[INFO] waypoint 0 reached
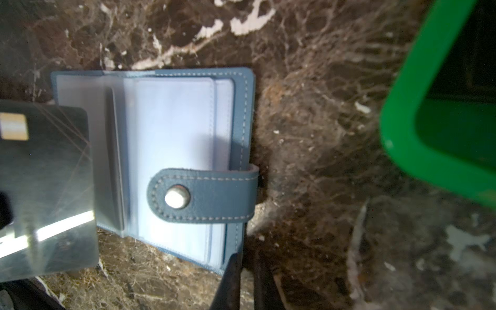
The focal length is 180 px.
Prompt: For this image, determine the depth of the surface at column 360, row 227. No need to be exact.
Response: approx. 8 cm

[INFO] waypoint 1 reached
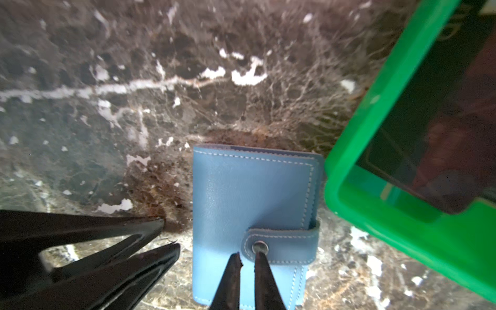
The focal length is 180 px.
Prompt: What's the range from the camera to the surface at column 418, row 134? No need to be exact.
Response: approx. 8 cm

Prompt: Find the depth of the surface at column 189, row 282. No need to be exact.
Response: approx. 14 cm

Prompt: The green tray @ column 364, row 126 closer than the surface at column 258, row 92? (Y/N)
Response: Y

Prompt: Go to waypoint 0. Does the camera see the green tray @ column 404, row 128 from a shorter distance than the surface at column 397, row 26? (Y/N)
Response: Y

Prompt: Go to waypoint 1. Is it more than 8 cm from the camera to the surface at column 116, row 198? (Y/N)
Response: Y

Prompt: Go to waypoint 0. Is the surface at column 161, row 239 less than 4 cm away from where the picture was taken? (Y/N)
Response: N

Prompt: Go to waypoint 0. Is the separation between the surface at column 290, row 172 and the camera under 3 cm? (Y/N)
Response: N

